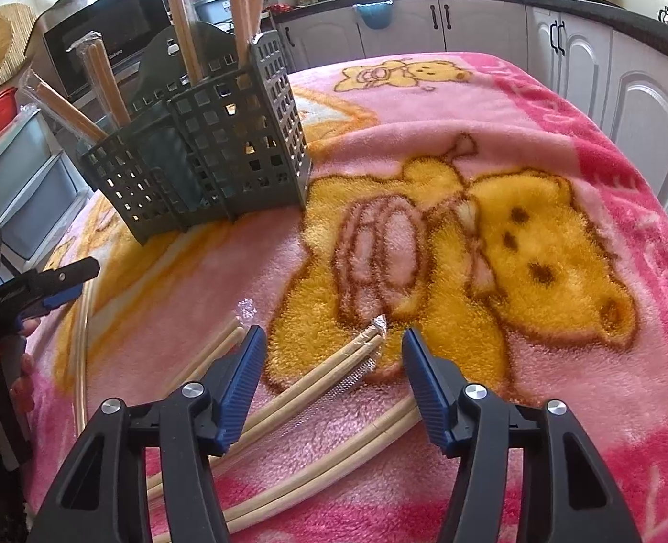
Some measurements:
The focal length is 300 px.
Q1. How far is point [385, 307] from me, looking through this camera, in millimetres?
A1. 140 millimetres

Q2. Give me the depth of point [273, 25]. (in millimetres)
A2. 1097 millimetres

Q3. I'd like to know the distance between point [385, 307] and point [570, 145]. (in millimetres)
A3. 206 millimetres

Q4. What's the range from the camera to point [398, 247], in millimetres?
A4. 161 millimetres

Q5. Is point [570, 145] nearer the camera than point [300, 79] is? Answer yes or no.
A5. yes

Q6. Find the depth of point [163, 82]. (in millimetres)
A6. 180 millimetres

Q7. Where along the depth axis is point [352, 275], counting from the camera, in millimetres?
A7. 157 millimetres

